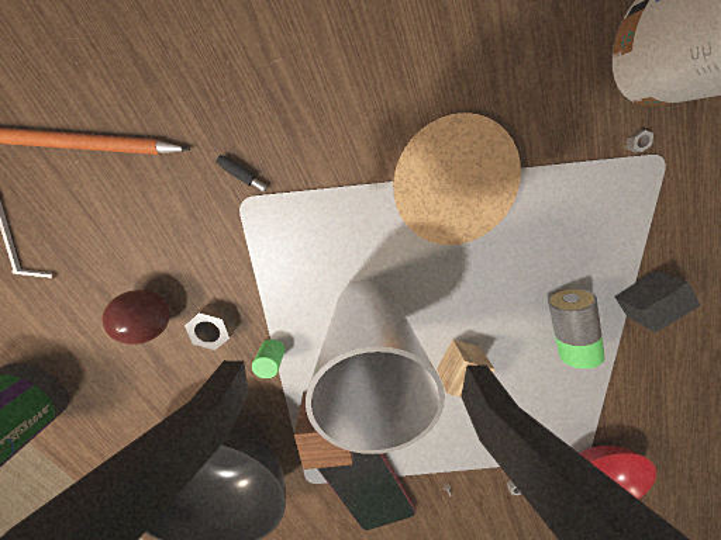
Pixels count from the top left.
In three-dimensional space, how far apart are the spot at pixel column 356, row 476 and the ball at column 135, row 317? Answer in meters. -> 0.274 m
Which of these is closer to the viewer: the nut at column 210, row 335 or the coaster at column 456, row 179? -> the coaster
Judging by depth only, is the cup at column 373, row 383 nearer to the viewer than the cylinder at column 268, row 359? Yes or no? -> yes
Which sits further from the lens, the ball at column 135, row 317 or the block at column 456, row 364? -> the block
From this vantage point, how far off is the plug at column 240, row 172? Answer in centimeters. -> 20.7 cm
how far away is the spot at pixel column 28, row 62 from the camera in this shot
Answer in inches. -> 7.4 in
